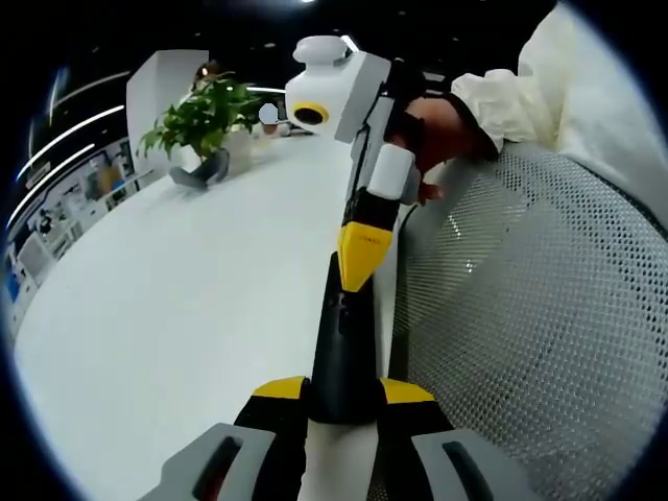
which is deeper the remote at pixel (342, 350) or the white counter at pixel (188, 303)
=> the white counter
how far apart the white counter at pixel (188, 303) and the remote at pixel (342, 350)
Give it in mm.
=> approx. 153 mm
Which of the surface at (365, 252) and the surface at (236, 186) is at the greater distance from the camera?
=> the surface at (236, 186)
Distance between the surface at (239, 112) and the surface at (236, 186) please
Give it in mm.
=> approx. 248 mm
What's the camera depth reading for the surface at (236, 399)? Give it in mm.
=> approx. 107 mm
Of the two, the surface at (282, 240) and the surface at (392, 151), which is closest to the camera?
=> the surface at (392, 151)
